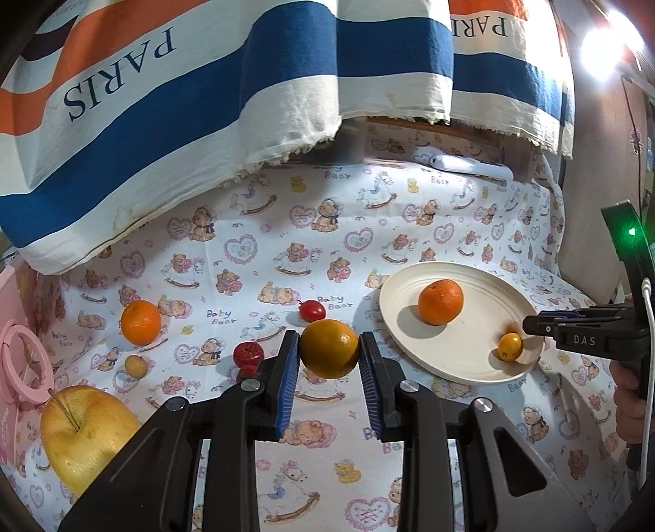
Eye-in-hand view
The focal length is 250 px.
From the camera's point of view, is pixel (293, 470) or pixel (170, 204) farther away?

Pixel (170, 204).

